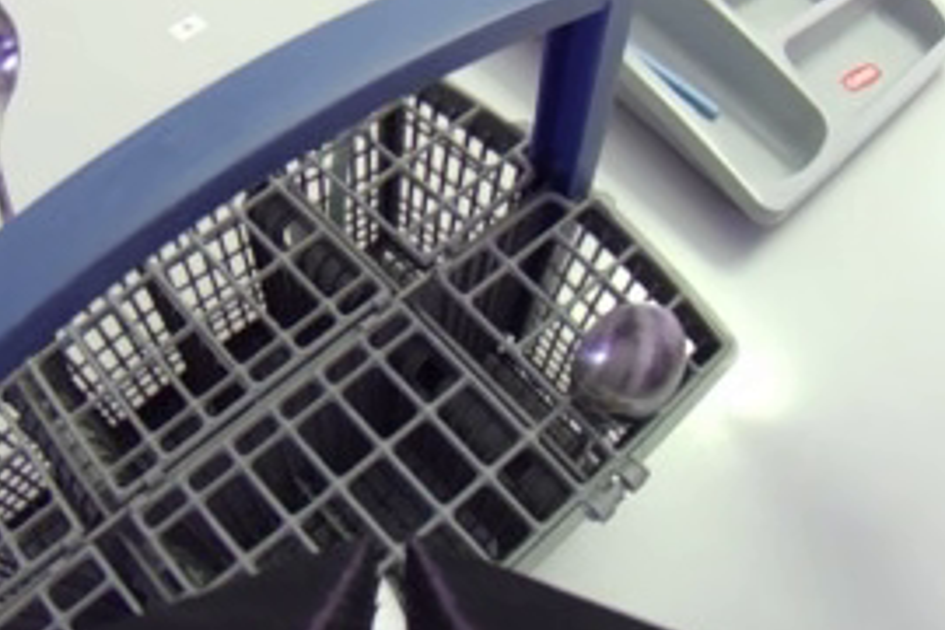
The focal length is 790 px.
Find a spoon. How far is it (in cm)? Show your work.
Pixel: (628, 365)
Edge pixels: (612, 414), (650, 301)
Apparent size = √((650 − 612)² + (414 − 301)²) = 119 px
True size ≈ 2.9 cm
Distance = focal length × true size / apparent size = 790 × 2.9 / 119 = 19.3 cm
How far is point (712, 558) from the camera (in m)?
0.297
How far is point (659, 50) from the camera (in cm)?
41.4
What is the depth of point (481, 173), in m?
0.233
